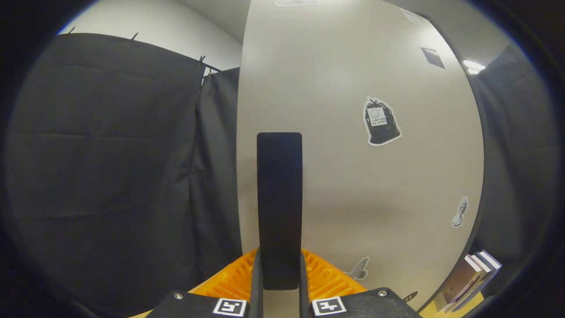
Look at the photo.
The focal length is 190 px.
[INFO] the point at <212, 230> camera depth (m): 0.901
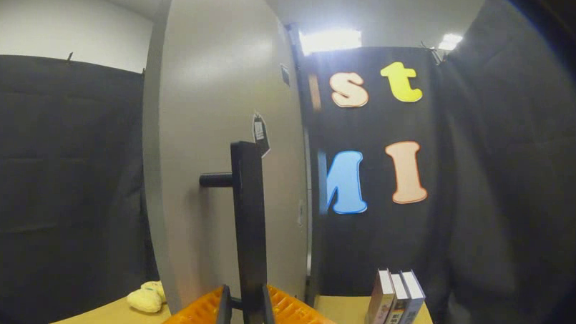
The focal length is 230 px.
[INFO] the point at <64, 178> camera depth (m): 0.722
